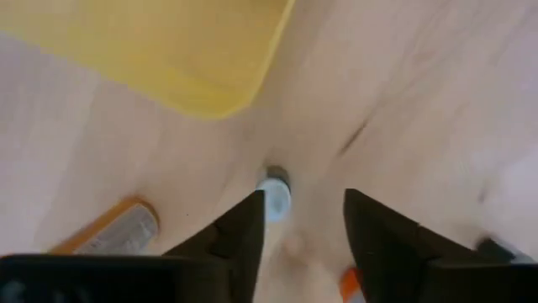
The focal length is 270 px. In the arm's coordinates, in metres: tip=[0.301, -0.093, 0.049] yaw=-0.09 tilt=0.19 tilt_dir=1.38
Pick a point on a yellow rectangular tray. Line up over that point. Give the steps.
Yellow rectangular tray: at (187, 49)
Where the gripper would land: (286, 170)
Gap right in the picture ≈ -0.057 m
Gap up in the picture ≈ 0.070 m
Picture right, in the arm's axes = (cos(yaw), sin(yaw)) = (cos(-0.09), sin(-0.09)) = (0.996, -0.090)
Picture up, in the arm's axes = (-sin(yaw), cos(yaw)) = (0.090, 0.996)
Move = gap right * picture right + gap up * picture up = -0.057 * (0.996, -0.090) + 0.070 * (0.090, 0.996) = (-0.050, 0.075) m
New position = tip + move = (0.301, -0.093) + (-0.050, 0.075) = (0.251, -0.018) m
Length of the move = sqrt((-0.050)^2 + 0.075^2) = 0.090 m
Lined up to begin with (within 0.02 m)? 0.090 >= 0.02, so no
